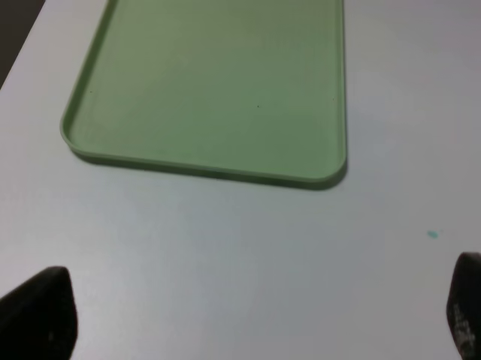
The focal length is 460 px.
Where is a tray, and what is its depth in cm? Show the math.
Position in the image: (224, 89)
Edge pixels: (72, 94), (343, 94)
Apparent size = 343 - 72 = 271 px
Physical size: about 24.9 cm
Distance from the camera = focal length * physical size / apparent size = 460 * 24.9 / 271 = 42.3 cm
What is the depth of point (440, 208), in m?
0.388
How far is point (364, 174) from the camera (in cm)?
40.0
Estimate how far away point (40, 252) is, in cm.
34.6
